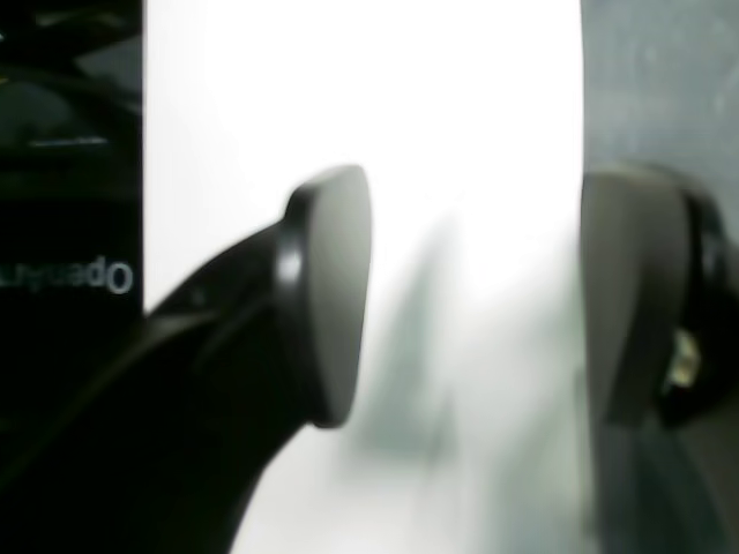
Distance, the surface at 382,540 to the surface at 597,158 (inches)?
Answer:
6.0 inches
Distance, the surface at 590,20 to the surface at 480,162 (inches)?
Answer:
2.3 inches
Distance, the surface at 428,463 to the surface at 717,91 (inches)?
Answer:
6.1 inches
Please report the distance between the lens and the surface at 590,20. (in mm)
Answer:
191 millimetres
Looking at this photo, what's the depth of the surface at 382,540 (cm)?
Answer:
23.0 centimetres
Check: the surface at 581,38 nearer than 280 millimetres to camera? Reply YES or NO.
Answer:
YES
